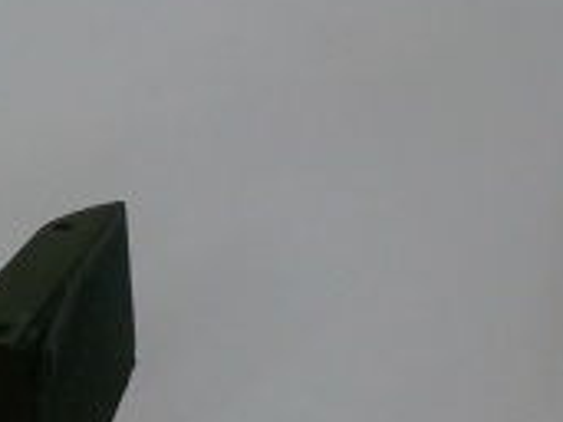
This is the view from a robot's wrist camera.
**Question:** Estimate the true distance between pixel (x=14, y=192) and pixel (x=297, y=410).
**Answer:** 13.3 centimeters

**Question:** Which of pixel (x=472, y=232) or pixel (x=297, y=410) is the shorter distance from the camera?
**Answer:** Pixel (x=297, y=410)

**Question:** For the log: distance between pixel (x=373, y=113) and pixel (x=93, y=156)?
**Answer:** 13.0 centimeters

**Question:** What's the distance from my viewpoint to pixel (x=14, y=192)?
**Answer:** 27.0 centimeters

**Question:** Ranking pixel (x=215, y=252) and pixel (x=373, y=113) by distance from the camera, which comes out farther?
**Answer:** Pixel (x=373, y=113)

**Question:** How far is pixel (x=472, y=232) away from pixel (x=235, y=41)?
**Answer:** 14.6 centimeters

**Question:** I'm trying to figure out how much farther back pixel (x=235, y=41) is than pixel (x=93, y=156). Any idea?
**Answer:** 6.2 centimeters

